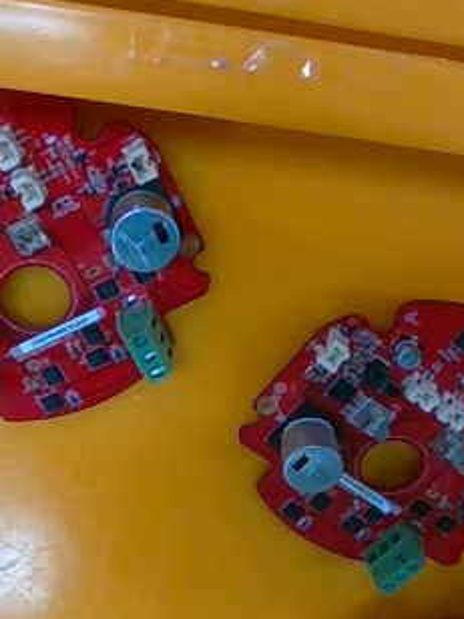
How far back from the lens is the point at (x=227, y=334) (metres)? 0.220 metres
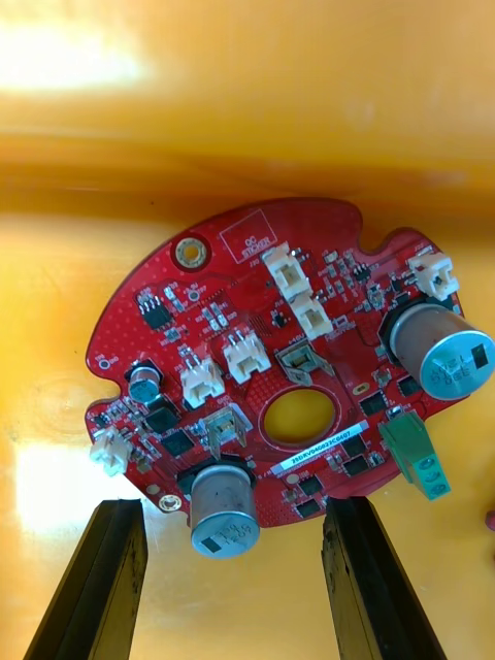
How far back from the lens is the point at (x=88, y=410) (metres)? 0.095 metres
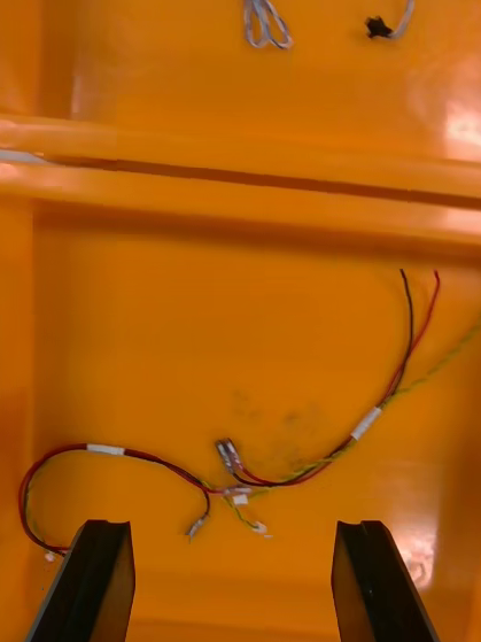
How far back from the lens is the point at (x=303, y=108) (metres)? 0.249 metres
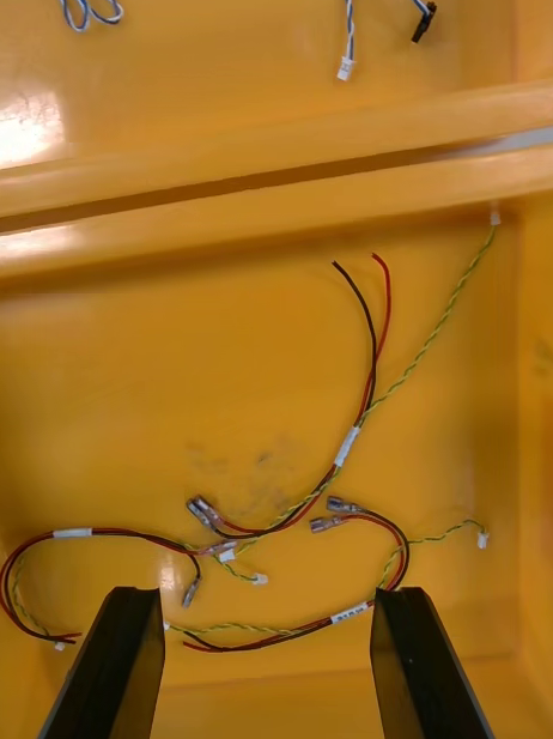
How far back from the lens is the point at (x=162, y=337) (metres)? 0.239 metres
